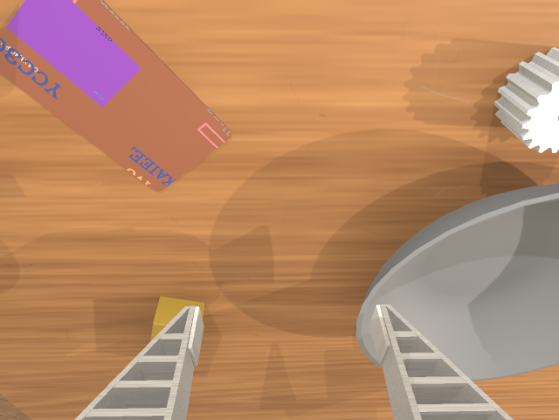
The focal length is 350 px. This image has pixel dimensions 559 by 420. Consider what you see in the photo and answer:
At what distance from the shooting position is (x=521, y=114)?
0.142 metres

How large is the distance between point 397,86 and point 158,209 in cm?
13.5

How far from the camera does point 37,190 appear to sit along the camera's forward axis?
0.589ft

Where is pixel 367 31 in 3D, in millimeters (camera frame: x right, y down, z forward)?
(34, -69, 135)

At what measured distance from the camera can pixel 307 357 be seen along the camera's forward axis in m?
0.306

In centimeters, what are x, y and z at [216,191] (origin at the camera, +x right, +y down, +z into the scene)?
(-3.3, -1.0, 18.4)

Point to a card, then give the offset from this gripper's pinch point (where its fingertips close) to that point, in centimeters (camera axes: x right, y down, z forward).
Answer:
[109, 87], offset (-7.4, -8.9, 2.0)

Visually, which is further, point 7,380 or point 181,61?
point 7,380

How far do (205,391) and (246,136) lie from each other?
0.287m

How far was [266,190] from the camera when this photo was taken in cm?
18.4

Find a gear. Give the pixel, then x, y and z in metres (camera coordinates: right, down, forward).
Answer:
[533, 102], at (0.099, -0.042, 0.136)

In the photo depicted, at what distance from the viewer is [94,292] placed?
0.237m

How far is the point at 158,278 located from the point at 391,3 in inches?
7.82

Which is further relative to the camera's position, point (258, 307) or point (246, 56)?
point (258, 307)

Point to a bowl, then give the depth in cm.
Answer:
(479, 284), 23.8 cm

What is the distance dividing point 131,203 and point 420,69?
15.5 centimetres

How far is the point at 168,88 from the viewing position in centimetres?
14.7

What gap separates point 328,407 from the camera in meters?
0.382

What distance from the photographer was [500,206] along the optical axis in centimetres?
14.3

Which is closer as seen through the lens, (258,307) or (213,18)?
(213,18)
